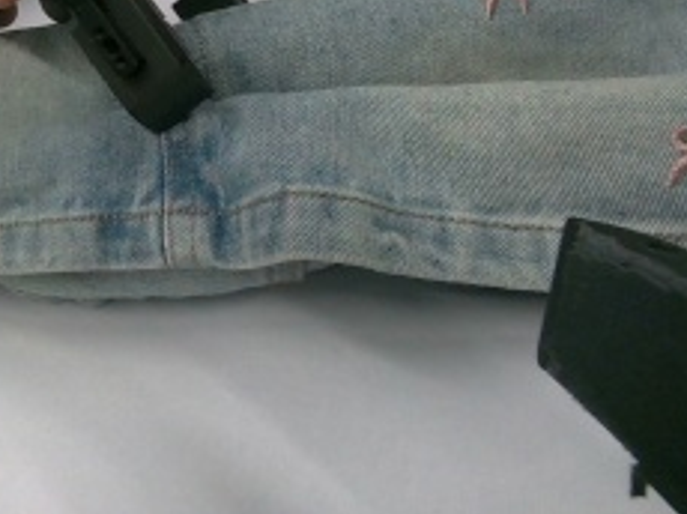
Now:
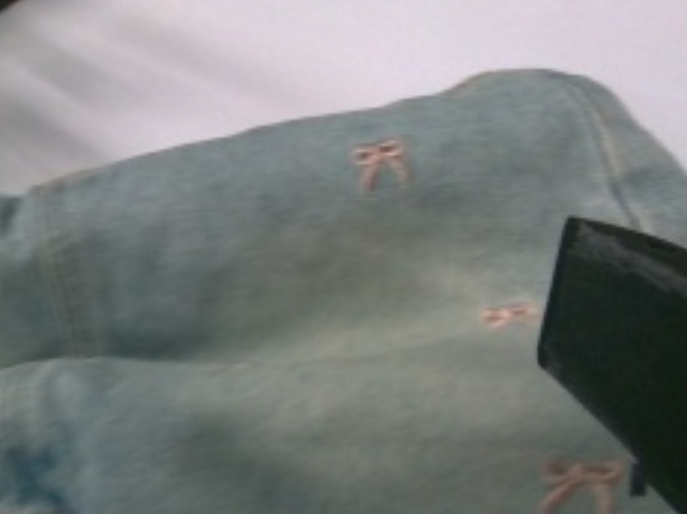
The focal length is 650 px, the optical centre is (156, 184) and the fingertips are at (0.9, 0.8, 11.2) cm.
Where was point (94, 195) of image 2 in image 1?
[228, 22]
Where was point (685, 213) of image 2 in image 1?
out of view
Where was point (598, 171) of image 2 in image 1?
out of view
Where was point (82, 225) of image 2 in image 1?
[217, 47]
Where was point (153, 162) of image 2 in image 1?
out of view
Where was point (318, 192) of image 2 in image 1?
[442, 16]
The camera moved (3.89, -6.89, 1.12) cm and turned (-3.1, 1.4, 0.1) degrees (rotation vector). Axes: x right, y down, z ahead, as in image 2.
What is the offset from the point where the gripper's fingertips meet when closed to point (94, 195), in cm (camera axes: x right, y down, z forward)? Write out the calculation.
Same point in image 1: (228, 22)
Lens distortion: small
Corrected for the turn = (228, 22) rotated by (3.1, -1.4, -0.1) degrees = (213, -16)
Shift in y = -16 - 195 = -211 px
Pixels from centre = -16 - 184 = -200 px
Depth = (focal length · move down - pixels from centre · move ahead) / shift = (650 · (-6.89) - (-200) · 1.12) / (-211) = (-4478.5 - (-224)) / (-211) = -4254.5 / (-211) = 20.2 cm
Right of the camera = (x - centre x) · depth / focal length = (94 - 156) · 20.2 / 650 = -1.9 cm
Down from the camera = (y - centre y) · depth / focal length = (195 - 184) · 20.2 / 650 = 0.3 cm
From the fingertips = (right, down, depth) - fingertips = (-1.9, 0.3, 20.2) - (0.9, 0.8, 11.2) = (-2.8, -0.5, 9.0) cm
Between the fingers? no
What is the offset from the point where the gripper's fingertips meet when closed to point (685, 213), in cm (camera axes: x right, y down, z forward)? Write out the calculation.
Same point in image 1: out of view, so can't triangulate
Depth ≈ 18.9 cm
Right of the camera ≈ 15.6 cm
Down from the camera ≈ 0.8 cm
From the fingertips = (right, down, depth) - fingertips = (15.6, 0.8, 18.9) - (0.9, 0.8, 11.2) = (14.7, 0.0, 7.7) cm
Between the fingers? no
